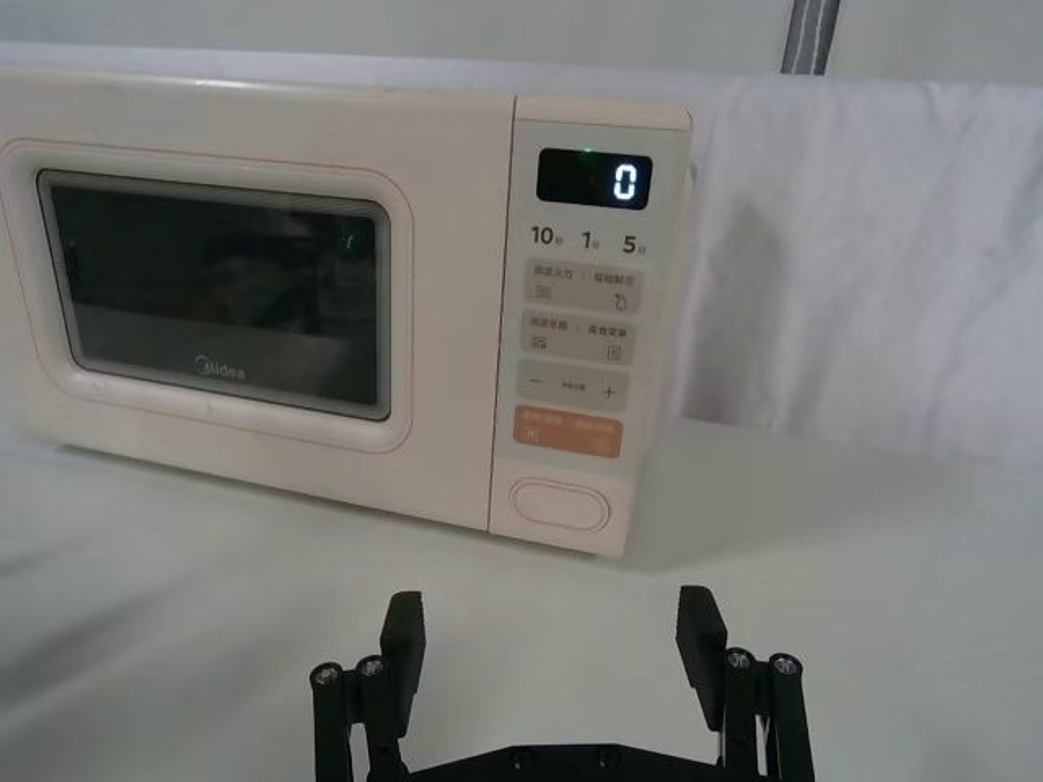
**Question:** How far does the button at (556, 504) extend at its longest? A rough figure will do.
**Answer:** Estimated 6 cm.

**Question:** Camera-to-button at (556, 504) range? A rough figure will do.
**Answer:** 36 cm, roughly.

